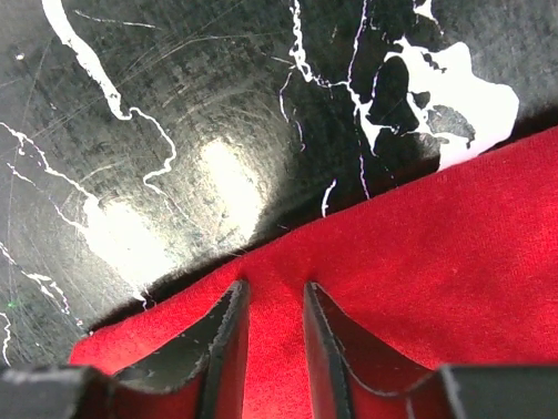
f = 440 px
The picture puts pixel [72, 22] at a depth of 126 mm.
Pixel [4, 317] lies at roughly 183 mm from the camera.
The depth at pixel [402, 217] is 130 mm.
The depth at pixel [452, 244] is 128 mm.
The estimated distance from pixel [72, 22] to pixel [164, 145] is 42 mm.
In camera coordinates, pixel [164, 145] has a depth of 137 mm.
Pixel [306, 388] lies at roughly 154 mm from the camera.
